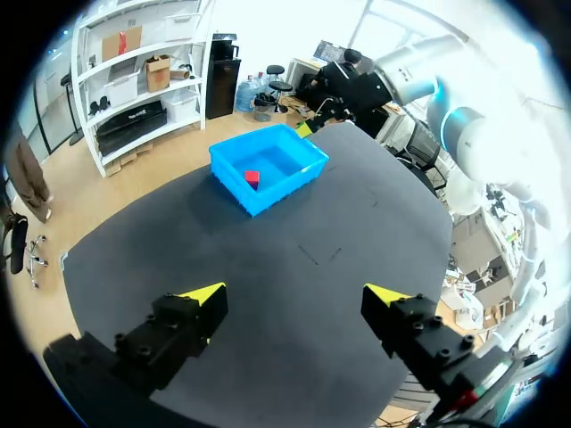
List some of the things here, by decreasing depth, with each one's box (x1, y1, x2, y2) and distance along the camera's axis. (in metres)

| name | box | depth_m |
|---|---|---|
| water bottle | [256, 71, 269, 93] | 1.818 |
| black stool | [267, 65, 293, 113] | 1.773 |
| water bottle | [236, 75, 257, 112] | 1.706 |
| black office chair | [394, 121, 446, 193] | 1.549 |
| black cabinet | [205, 59, 241, 119] | 1.342 |
| white plastic box | [161, 89, 198, 122] | 1.183 |
| blue plastic bin | [210, 124, 329, 217] | 0.477 |
| red cube | [244, 170, 260, 190] | 0.373 |

